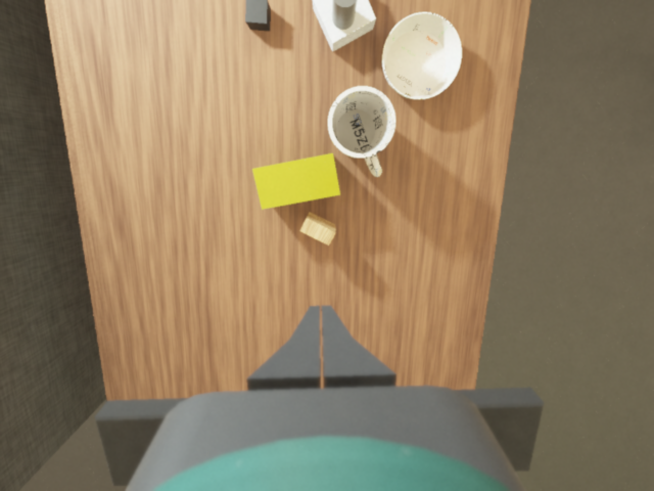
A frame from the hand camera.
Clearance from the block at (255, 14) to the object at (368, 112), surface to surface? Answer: Around 14 cm
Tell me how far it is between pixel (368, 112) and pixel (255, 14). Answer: Around 19 cm
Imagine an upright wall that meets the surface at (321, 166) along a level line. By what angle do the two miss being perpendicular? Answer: Around 0°
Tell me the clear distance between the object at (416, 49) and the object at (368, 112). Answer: Around 3 cm
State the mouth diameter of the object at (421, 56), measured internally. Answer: Around 10 cm
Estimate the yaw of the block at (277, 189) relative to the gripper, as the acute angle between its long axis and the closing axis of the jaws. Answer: Around 10°
